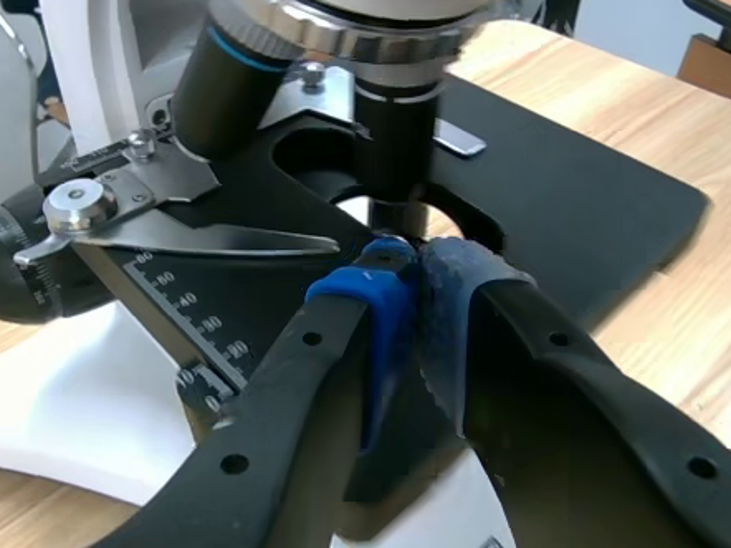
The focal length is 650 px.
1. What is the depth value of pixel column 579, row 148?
Maybe 19.9 centimeters.
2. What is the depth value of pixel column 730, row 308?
Maybe 41.1 centimeters.
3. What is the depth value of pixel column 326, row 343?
Maybe 9.5 centimeters.
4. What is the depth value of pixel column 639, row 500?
Maybe 7.1 centimeters.
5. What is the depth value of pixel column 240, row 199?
Maybe 17.7 centimeters.
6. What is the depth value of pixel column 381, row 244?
Maybe 13.6 centimeters.
